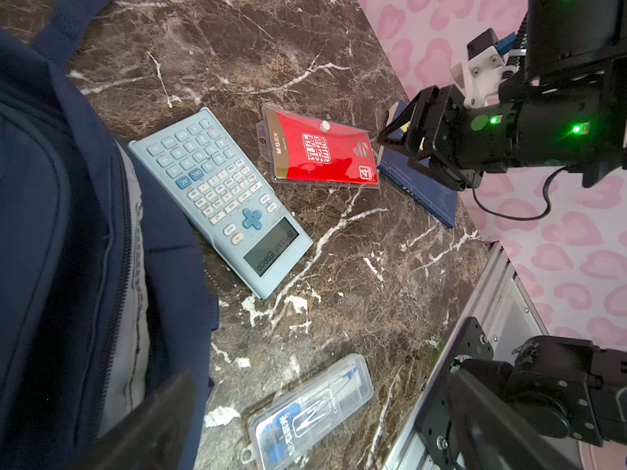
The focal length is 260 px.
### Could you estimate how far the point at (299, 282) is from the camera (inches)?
10.9 in

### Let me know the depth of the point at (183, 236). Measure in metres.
0.203 m

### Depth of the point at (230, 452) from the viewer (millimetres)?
208 mm

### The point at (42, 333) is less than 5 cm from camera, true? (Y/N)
N

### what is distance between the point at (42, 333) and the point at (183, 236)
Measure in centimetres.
9.5 cm

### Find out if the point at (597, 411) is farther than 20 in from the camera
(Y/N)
N

